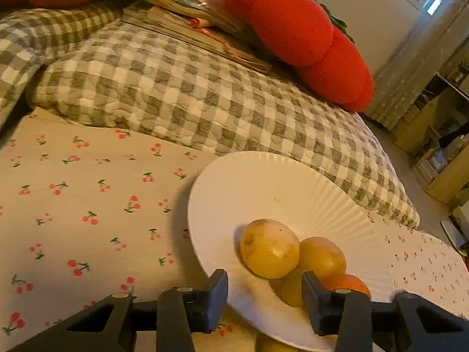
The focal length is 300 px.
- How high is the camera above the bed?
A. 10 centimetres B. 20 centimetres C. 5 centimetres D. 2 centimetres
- B. 20 centimetres
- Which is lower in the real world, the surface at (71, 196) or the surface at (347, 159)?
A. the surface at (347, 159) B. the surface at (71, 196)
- B. the surface at (71, 196)
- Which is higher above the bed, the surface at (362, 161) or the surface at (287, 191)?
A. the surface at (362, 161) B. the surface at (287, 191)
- A. the surface at (362, 161)
